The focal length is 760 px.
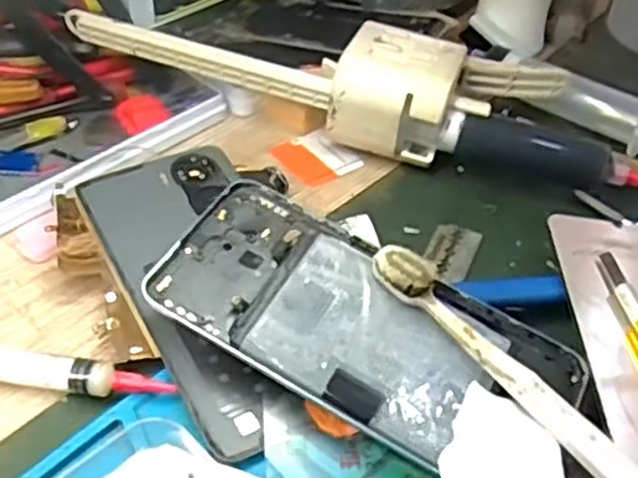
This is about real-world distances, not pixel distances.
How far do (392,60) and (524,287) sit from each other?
13.8cm

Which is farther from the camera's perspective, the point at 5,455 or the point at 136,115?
the point at 136,115

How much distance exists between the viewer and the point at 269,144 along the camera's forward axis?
0.433 m

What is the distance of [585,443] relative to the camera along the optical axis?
0.271 m

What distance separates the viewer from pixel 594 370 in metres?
0.306

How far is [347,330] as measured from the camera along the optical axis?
0.297 metres

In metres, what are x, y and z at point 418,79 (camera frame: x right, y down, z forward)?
(0.050, -0.080, 0.387)

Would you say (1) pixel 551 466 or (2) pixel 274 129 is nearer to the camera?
(1) pixel 551 466

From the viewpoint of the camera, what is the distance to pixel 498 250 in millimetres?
375

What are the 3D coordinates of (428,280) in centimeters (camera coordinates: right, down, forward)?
(4.3, 1.6, 30.2)

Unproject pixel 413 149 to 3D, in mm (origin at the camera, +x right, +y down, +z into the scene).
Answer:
(51, -49, 414)

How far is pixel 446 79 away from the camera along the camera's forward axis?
39.1cm

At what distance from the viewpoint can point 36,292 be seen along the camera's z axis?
0.340 m

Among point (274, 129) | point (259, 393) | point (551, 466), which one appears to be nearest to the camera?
point (551, 466)

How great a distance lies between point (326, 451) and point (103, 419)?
8.5 centimetres

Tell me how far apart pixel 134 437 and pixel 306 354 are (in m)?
0.070

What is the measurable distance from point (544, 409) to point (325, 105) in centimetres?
20.3

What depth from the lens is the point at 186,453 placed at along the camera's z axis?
0.272m

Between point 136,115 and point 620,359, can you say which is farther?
point 136,115

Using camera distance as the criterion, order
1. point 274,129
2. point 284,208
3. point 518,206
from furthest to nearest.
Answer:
1. point 274,129
2. point 518,206
3. point 284,208

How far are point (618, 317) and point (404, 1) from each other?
0.278 m

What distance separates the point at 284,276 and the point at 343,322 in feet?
0.099

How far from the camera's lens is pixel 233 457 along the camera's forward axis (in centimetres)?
27.4
